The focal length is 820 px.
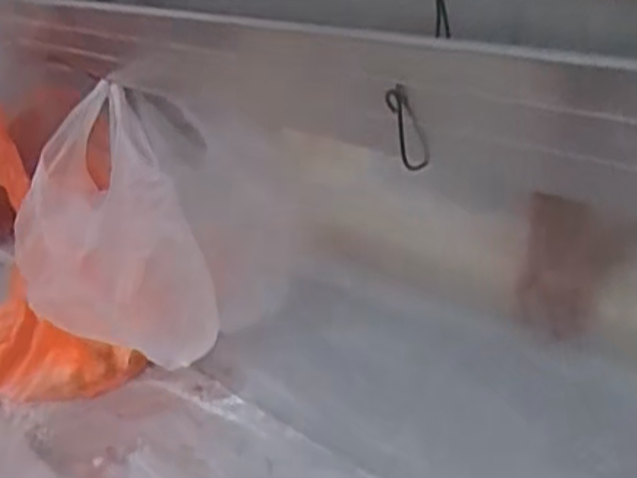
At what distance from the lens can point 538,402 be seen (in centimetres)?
75.5

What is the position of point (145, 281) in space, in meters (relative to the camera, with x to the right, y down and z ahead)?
(-0.167, 0.041, 0.787)

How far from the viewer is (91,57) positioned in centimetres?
71.5

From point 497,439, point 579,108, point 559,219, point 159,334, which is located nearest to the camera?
point 579,108

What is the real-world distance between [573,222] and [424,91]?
0.126 m

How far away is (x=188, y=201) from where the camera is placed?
2.909ft

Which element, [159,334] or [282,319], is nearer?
[159,334]

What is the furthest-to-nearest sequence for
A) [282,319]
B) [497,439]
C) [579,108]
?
[282,319] > [497,439] > [579,108]

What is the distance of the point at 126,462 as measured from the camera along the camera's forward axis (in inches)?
33.79

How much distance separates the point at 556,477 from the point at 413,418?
14.5cm

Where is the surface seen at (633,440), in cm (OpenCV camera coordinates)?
(26.3, 16.9, 68.5)

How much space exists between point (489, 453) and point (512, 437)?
2.6 centimetres

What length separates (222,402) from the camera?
94.7 centimetres

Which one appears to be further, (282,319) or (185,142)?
(282,319)

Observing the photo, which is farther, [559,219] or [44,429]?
[44,429]

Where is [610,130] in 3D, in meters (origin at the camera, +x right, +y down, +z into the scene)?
(0.140, -0.052, 0.395)

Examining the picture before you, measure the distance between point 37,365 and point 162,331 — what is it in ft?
0.873

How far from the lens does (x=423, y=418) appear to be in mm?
789

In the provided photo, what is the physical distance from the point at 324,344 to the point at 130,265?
0.277 meters

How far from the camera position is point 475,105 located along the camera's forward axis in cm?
50.0

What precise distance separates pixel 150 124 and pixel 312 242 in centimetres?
29.4

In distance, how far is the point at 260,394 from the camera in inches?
36.83

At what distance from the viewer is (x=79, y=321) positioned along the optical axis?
0.874 metres
